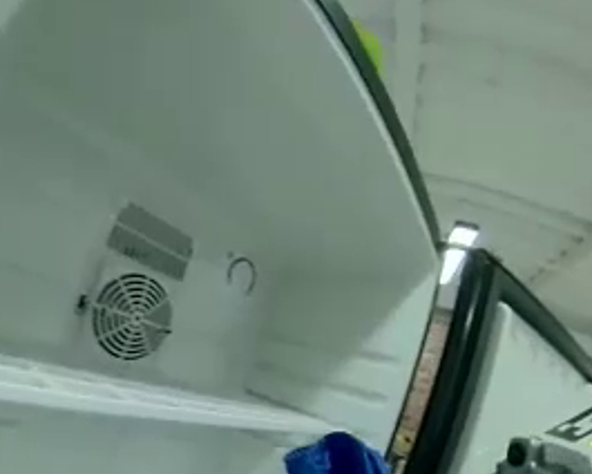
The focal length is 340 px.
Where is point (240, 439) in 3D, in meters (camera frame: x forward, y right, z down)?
(0.351, -0.066, 0.240)

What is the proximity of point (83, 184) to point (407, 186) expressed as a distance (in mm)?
258

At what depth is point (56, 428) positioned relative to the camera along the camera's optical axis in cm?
21.8

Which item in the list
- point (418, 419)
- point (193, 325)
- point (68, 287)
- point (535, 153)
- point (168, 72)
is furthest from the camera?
point (535, 153)

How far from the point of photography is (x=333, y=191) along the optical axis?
29.0 centimetres

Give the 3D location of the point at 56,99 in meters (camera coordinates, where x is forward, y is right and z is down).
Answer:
(0.237, -0.176, -0.119)

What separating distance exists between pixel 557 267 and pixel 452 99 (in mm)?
1945

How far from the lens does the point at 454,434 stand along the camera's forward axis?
26.8 centimetres

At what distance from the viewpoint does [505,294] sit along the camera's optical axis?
34.2 centimetres

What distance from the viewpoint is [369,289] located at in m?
0.37

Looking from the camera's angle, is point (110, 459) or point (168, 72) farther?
point (110, 459)

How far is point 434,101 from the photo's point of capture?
7.231 feet

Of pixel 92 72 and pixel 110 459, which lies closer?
pixel 92 72

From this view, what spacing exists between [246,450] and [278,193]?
11.44 inches

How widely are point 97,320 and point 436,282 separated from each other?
332mm

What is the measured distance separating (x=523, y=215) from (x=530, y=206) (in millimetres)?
138

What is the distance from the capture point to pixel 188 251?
35.1cm

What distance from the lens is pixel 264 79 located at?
0.20 metres

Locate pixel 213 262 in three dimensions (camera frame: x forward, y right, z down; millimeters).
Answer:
(378, -92, 26)

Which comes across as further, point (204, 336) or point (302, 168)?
point (204, 336)

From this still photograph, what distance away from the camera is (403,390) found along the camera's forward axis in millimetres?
300

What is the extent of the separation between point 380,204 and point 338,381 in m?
0.18

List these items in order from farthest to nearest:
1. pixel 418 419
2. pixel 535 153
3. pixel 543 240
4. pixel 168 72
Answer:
pixel 543 240, pixel 535 153, pixel 418 419, pixel 168 72
